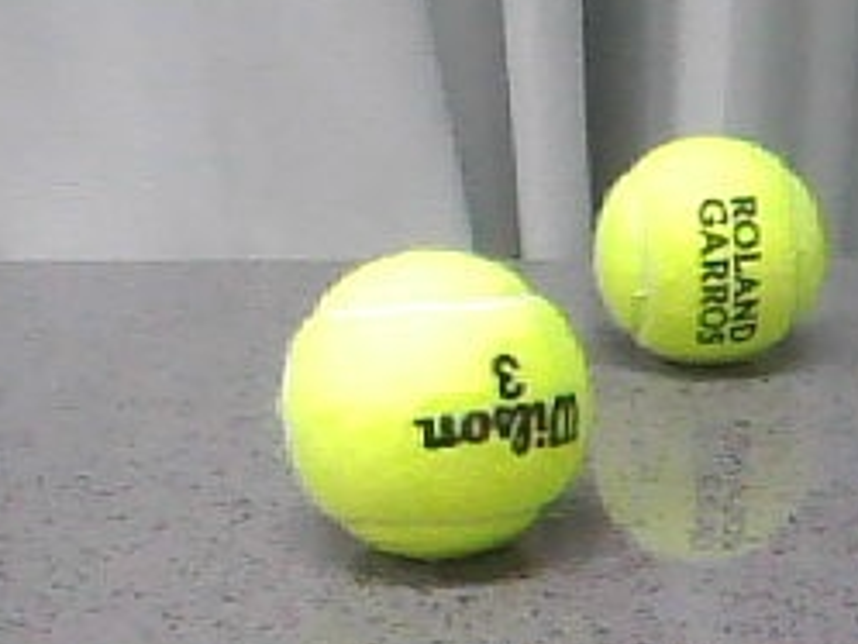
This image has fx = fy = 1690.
Question: So how far away from us is the Wilson yellow-green tennis ball @ 432,401 in this picture? Reply in plain English.
Answer: Looking through the camera, the Wilson yellow-green tennis ball @ 432,401 is about 34.6 cm away.

Question: Is the Wilson yellow-green tennis ball @ 432,401's width bigger than 2.8 cm?
Answer: yep

